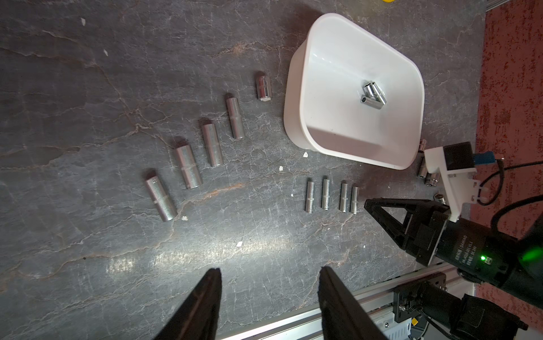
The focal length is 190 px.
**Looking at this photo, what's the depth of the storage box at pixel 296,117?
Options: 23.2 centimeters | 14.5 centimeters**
23.2 centimeters

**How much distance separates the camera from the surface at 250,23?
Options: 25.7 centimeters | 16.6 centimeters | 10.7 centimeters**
25.7 centimeters

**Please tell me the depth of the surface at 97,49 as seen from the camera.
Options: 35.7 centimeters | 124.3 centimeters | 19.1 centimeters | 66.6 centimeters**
19.1 centimeters

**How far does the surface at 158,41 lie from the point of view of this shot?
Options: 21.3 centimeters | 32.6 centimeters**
21.3 centimeters

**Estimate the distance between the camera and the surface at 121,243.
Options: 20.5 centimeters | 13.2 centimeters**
20.5 centimeters

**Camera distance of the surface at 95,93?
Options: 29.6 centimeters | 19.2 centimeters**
19.2 centimeters

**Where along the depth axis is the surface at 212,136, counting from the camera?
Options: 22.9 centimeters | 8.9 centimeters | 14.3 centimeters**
22.9 centimeters

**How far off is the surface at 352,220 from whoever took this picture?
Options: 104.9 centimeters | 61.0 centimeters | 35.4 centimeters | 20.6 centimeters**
35.4 centimeters

